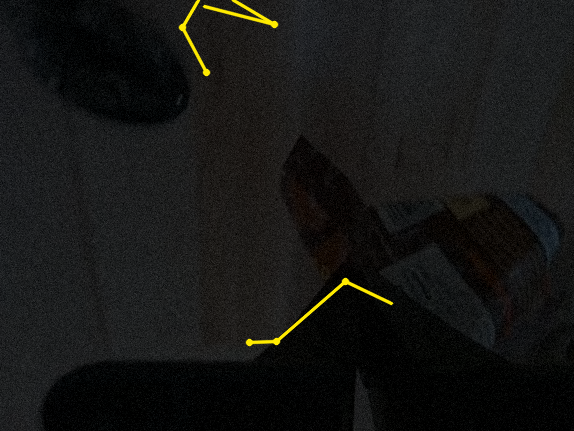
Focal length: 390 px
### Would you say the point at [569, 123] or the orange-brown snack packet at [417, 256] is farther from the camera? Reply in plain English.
Probably the point at [569, 123].

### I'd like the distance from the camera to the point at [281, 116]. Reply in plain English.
Around 16.6 centimeters.

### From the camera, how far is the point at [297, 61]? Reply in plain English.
15.8 centimeters, roughly.

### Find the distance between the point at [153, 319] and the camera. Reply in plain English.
The depth is 19.6 centimeters.

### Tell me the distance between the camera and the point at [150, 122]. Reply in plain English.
Looks like 15.5 centimeters.

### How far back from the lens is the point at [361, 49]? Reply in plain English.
The depth is 16.0 centimeters.

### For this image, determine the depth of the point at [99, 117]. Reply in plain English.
About 14.7 centimeters.

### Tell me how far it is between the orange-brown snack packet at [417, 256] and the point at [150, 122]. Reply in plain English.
They're about 11.1 centimeters apart.

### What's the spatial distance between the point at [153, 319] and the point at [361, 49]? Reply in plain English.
Best guess: 15.8 centimeters.

